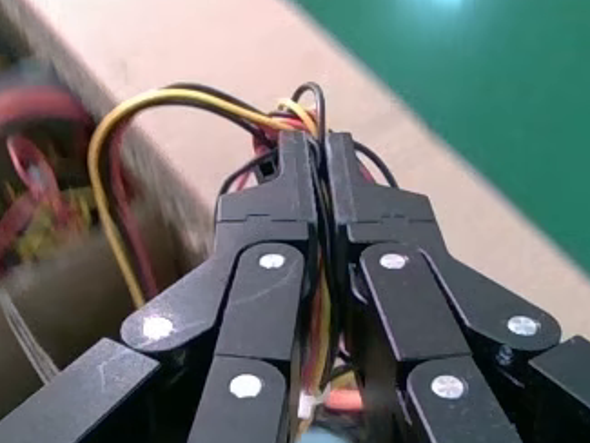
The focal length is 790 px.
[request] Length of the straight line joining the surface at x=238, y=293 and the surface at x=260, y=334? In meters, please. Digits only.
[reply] 0.010
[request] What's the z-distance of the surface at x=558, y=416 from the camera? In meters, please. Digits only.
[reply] 0.096
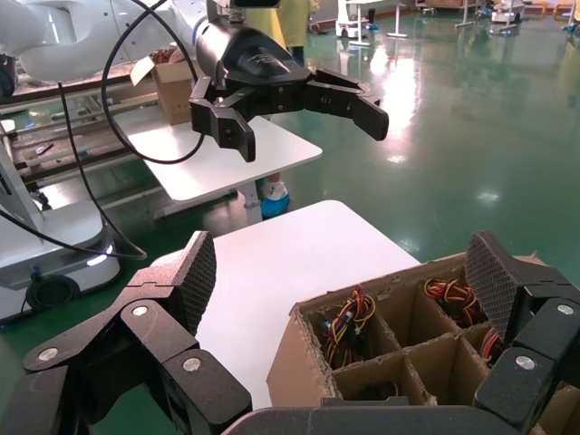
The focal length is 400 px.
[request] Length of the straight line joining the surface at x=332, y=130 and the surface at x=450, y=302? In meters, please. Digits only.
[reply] 2.702
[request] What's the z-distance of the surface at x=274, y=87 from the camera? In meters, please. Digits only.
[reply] 0.320
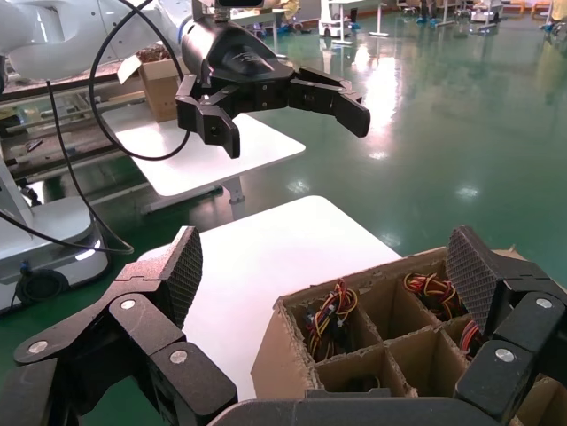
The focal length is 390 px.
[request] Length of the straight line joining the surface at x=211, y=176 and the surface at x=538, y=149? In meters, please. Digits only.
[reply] 2.313
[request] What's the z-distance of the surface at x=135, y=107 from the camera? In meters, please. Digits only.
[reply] 1.935
